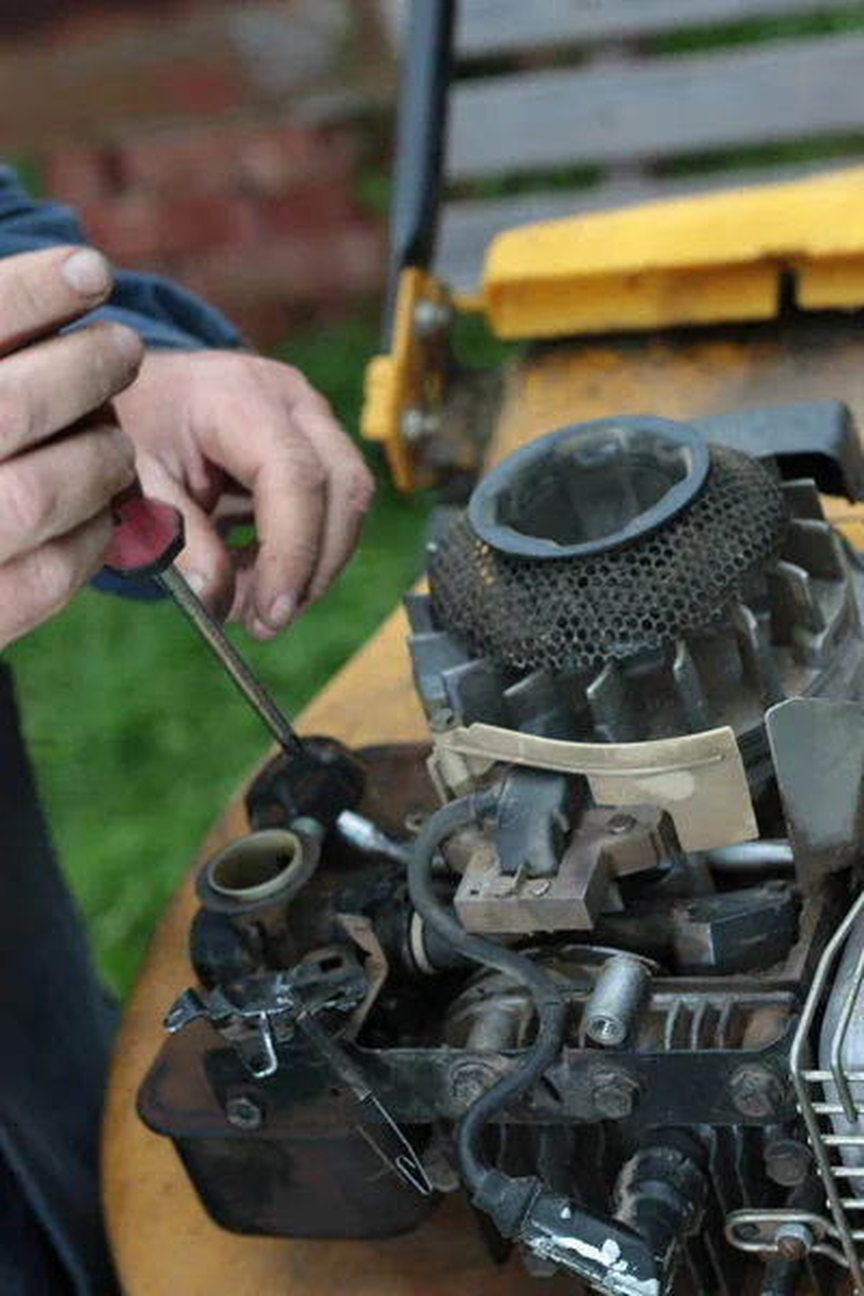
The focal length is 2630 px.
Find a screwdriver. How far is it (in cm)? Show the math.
Pixel: (156, 562)
Edges: (117, 497), (294, 754)
Size in the image = √((294 - 117)² + (754 - 497)²) = 312 px
Real size ≈ 11.0 cm
Depth = focal length · real size / size in the image = 2630 · 11.0 / 312 = 92.7 cm
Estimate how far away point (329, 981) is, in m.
0.92
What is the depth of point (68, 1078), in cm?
116.1
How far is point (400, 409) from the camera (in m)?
1.24
